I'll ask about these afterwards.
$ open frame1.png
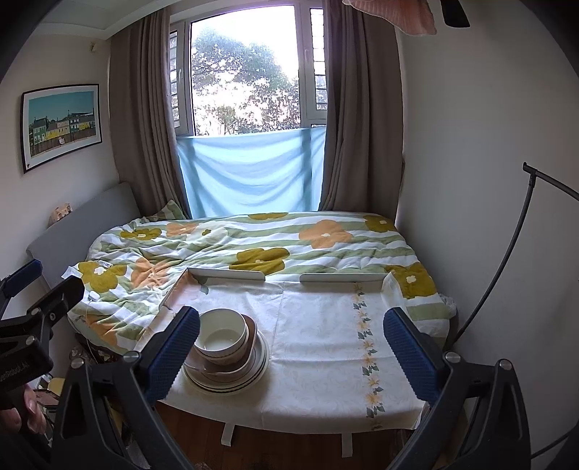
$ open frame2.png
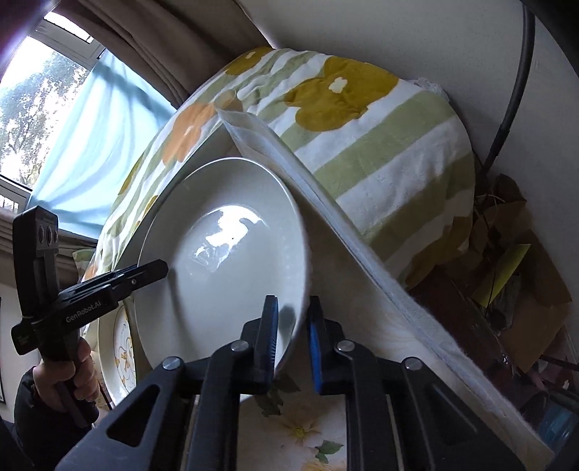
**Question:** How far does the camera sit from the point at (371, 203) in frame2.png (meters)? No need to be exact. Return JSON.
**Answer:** {"result_m": 0.32}

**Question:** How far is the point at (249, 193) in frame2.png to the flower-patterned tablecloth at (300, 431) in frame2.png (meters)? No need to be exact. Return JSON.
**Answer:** {"result_m": 0.17}

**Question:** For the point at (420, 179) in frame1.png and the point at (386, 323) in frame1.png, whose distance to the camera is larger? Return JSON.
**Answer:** {"result": "point at (420, 179) in frame1.png"}

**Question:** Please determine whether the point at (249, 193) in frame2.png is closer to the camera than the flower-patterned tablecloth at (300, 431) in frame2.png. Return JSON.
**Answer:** {"result": false}

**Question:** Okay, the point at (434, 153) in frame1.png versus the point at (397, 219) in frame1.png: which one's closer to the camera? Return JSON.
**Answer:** {"result": "point at (434, 153) in frame1.png"}

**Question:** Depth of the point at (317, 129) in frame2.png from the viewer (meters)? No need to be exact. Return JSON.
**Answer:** {"result_m": 0.39}

